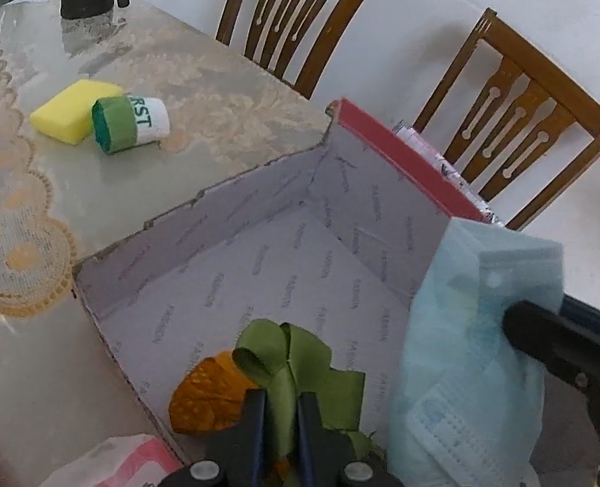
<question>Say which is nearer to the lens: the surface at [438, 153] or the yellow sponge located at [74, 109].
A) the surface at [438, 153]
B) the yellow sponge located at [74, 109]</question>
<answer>B)</answer>
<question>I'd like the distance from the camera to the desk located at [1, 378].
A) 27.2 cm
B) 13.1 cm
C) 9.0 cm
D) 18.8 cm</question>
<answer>B)</answer>
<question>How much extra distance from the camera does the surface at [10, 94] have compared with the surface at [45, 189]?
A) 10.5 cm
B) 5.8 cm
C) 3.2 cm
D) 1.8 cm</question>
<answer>B)</answer>
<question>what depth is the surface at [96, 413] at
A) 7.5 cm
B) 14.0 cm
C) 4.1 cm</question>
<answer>B)</answer>
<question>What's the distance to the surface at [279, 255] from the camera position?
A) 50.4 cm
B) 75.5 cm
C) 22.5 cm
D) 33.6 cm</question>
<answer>C)</answer>
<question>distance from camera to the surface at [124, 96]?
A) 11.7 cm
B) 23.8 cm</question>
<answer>B)</answer>
